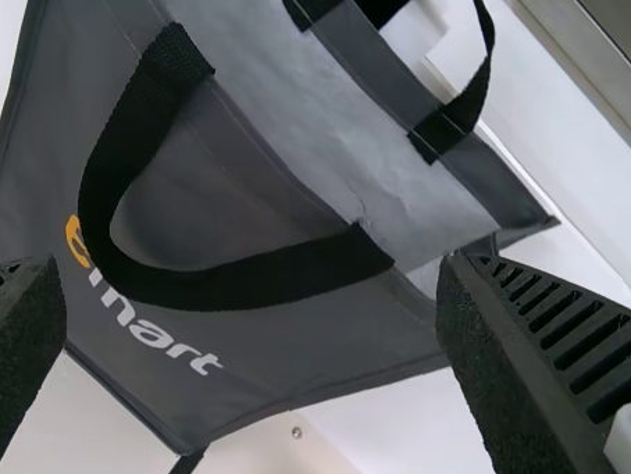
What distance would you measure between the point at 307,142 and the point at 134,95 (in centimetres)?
16.9

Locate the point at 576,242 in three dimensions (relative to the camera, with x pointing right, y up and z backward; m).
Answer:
(0.176, -0.004, -0.375)

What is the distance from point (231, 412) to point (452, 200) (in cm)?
24.4

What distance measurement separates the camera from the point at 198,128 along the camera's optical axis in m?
0.240

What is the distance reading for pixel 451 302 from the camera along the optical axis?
0.364ft

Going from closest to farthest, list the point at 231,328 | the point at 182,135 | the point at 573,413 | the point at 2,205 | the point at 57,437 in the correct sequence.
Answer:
the point at 573,413 → the point at 182,135 → the point at 231,328 → the point at 2,205 → the point at 57,437

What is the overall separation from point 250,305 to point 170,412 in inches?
10.55

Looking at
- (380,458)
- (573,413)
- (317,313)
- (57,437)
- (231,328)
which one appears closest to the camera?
(573,413)

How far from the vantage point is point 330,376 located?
1.131ft

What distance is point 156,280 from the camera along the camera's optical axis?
1.005ft

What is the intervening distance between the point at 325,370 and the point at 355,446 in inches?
13.48

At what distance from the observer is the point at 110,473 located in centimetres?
50.0

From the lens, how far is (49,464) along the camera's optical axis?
473 millimetres

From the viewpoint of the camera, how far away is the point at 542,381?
0.252ft

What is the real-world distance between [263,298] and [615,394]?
208 mm

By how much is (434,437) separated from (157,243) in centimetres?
38.8

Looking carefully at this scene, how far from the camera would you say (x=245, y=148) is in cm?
23.3

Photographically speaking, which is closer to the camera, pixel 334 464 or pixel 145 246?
pixel 145 246

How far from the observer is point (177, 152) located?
9.99 inches

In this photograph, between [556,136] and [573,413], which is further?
[556,136]

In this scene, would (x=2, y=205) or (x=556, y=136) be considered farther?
(x=556, y=136)

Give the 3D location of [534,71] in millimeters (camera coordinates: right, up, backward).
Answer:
(189, 143, -478)

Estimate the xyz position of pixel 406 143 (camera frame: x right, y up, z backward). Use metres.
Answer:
(0.059, 0.061, -0.360)
